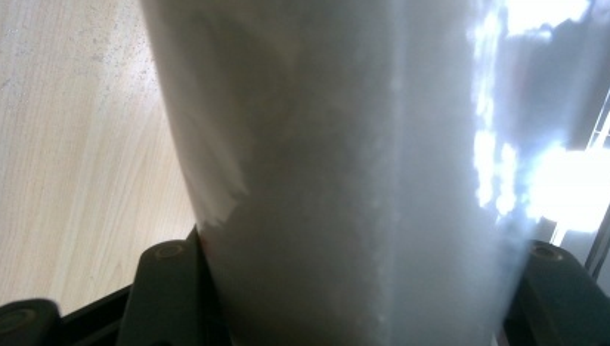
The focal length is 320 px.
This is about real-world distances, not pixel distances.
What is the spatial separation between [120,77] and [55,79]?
4.8 centimetres

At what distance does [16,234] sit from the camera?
0.175 m

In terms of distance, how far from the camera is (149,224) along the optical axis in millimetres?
308

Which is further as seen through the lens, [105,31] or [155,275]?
[105,31]

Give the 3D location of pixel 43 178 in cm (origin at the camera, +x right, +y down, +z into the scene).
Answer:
(-14.8, 0.3, 18.0)

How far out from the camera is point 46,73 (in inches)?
6.41

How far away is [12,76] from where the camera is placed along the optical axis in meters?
0.149

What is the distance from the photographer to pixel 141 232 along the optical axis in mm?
297

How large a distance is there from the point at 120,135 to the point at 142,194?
0.224 feet

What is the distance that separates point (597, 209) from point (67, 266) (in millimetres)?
2148

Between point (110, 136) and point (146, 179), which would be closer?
point (110, 136)

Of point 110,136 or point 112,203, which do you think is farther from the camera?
point 112,203

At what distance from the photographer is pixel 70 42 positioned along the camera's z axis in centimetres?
17.1

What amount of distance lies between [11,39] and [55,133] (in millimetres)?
52

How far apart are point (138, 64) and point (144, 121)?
46 millimetres

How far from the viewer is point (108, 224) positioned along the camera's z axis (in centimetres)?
24.7

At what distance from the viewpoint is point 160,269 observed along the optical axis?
2.75 inches

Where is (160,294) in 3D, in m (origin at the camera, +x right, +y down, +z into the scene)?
(-0.028, 0.024, 0.062)

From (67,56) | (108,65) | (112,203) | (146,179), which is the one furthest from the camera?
(146,179)

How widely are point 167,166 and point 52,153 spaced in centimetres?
12.6

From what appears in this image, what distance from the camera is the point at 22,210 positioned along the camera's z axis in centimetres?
17.4

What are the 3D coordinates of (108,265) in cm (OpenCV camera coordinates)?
(-16.2, 7.6, 26.3)

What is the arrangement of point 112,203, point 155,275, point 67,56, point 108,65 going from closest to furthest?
point 155,275
point 67,56
point 108,65
point 112,203
